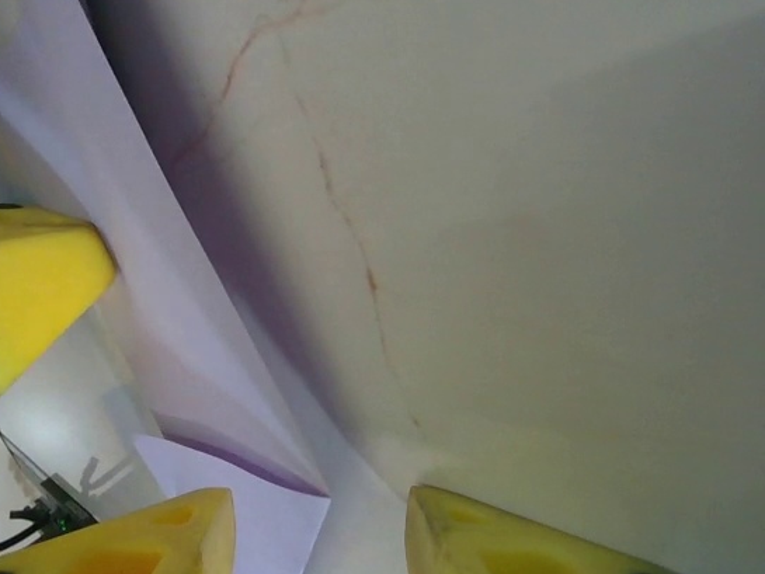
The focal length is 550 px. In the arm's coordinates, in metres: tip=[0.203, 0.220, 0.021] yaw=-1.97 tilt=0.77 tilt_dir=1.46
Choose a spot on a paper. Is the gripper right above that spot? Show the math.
Paper: pixel (70, 141)
Going straight down, the gripper lands at: (365, 472)
Offset right in the image ≈ -0.085 m
Offset up in the image ≈ 0.040 m
Image right, in the arm's axes = (cos(yaw), sin(yaw)) = (cos(-1.97), sin(-1.97)) = (-0.389, -0.921)
Image up, in the arm's axes = (-sin(yaw), cos(yaw)) = (0.921, -0.389)
Move = offset right * image right + offset up * image up = -0.085 * (-0.389, -0.921) + 0.040 * (0.921, -0.389) = (0.070, 0.063) m
Target = tip + move = (0.203, 0.220) + (0.070, 0.063) = (0.273, 0.283) m
Distance to move = sqrt(0.070^2 + 0.063^2) = 0.094 m
Lined up (within 0.02 m)? 0.094 >= 0.02, so no
